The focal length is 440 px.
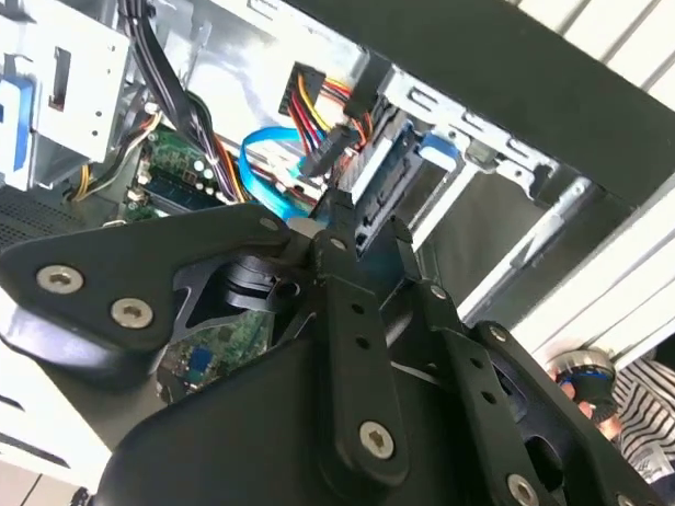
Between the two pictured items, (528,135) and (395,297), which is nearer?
(395,297)

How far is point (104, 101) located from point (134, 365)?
16.2 centimetres

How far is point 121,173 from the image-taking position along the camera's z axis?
0.376m

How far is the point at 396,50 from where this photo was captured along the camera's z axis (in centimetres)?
15.8

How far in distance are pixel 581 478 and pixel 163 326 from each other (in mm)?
86

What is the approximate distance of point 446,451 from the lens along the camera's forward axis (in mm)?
79

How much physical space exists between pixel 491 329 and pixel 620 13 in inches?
11.86

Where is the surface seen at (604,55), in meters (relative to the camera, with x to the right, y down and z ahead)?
(0.196, -0.145, 0.316)

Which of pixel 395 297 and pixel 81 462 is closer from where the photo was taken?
pixel 81 462

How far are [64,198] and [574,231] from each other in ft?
1.272

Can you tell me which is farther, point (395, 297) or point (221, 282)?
point (395, 297)

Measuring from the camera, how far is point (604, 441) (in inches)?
3.75

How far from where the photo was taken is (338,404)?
2.70 inches

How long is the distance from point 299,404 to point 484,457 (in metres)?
0.032

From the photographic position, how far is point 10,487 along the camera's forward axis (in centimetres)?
140.6

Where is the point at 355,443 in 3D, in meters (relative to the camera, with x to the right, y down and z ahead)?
(0.003, 0.028, 0.064)

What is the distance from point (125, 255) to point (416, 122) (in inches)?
5.74

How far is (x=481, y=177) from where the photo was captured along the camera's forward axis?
1.086 ft

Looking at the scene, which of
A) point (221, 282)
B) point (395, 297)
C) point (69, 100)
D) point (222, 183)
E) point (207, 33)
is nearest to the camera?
point (221, 282)

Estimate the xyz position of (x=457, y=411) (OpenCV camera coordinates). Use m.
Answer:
(0.023, 0.031, 0.085)

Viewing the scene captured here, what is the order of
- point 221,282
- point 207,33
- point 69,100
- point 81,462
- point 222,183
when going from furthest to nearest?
point 222,183
point 207,33
point 69,100
point 221,282
point 81,462

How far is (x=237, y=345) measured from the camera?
47.9cm

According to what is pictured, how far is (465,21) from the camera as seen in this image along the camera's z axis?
0.498 ft
